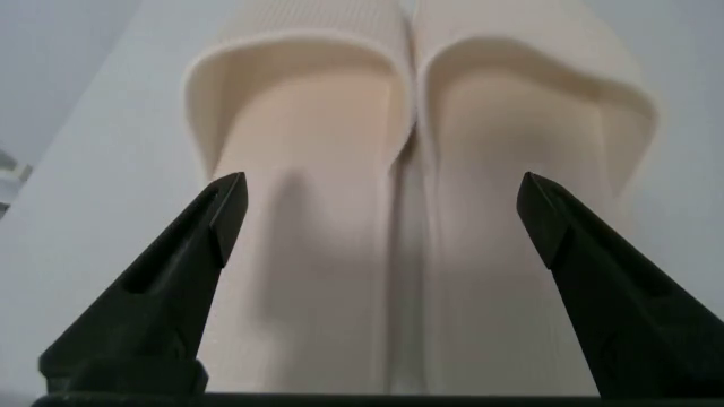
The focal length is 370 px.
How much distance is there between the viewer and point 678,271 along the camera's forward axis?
0.144 m

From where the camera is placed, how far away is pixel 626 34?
19.5cm

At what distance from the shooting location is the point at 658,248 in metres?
0.150

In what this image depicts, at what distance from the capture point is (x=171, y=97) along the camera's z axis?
204mm

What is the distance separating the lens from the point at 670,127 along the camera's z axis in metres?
0.182

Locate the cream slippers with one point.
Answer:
[317, 271]
